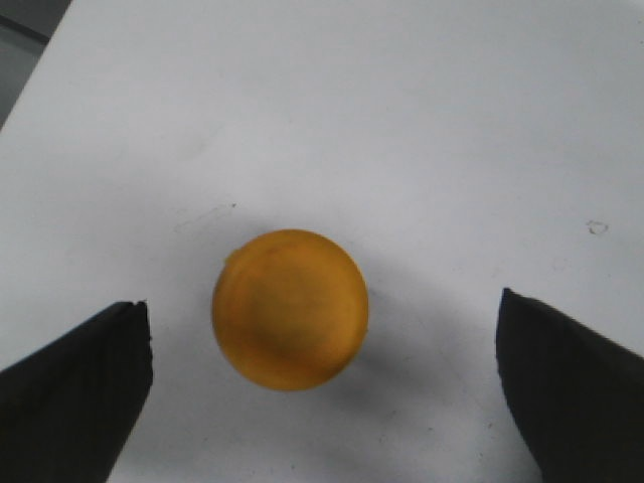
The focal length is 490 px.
How much is the distance from pixel <50, 459> to pixel <231, 441>? In mm, please. Roughly is fine. Answer: 128
Estimate depth: pixel <194, 176>. In mm, please. Roughly is fine. Answer: 195
Pixel <50, 459> vs pixel <466, 360>: is the first one farther from the camera? Write 1 for yes and 0 for no. Answer: 0
How much distance separates the camera from pixel <346, 396>? In mm, please. Roughly is fine. Answer: 193
How much is the distance from pixel <418, 254> to pixel <180, 251>? In mm, please. Roughly is fine. Answer: 95
distance from pixel <346, 396> to pixel <194, 176>? In mm, please. Roughly is fine. Answer: 105
